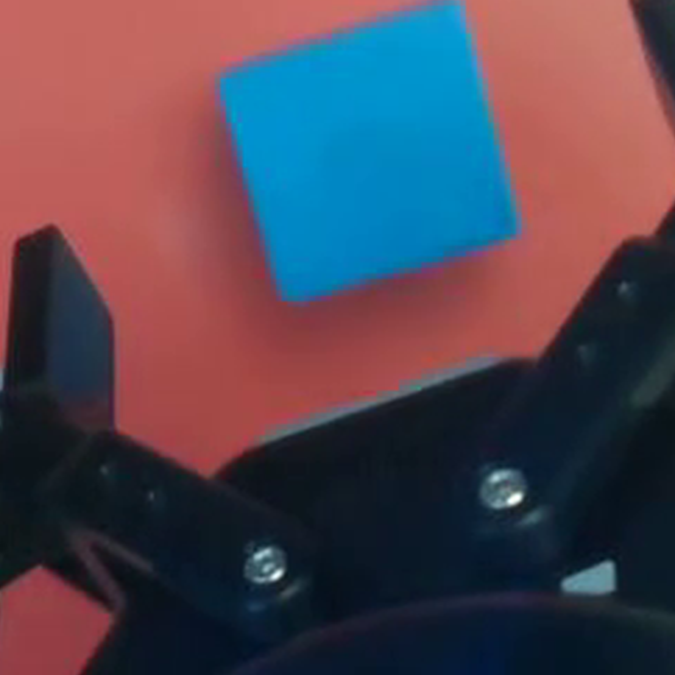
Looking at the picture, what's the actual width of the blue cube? 0.05 m.
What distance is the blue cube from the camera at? 0.35 m.
